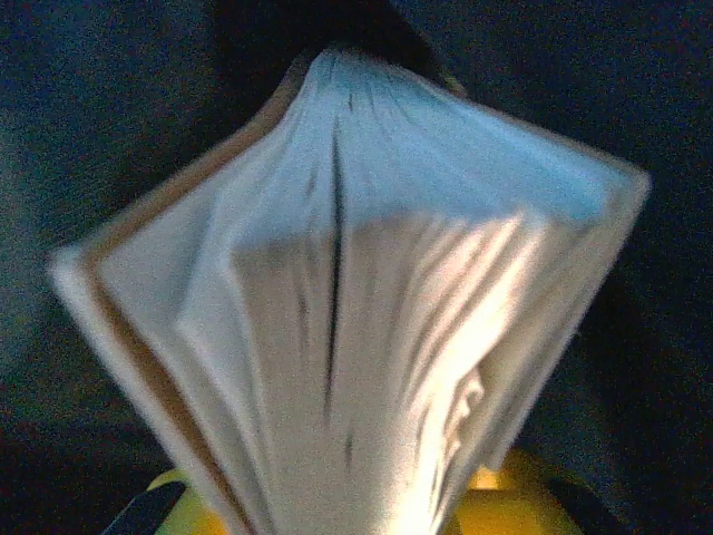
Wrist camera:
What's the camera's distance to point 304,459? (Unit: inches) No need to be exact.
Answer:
roughly 2 in
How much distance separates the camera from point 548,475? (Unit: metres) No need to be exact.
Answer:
roughly 0.06 m
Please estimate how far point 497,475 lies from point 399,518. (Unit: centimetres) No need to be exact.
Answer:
roughly 2 cm
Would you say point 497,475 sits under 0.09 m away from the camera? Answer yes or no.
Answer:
yes
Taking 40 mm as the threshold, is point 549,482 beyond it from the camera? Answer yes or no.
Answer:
yes
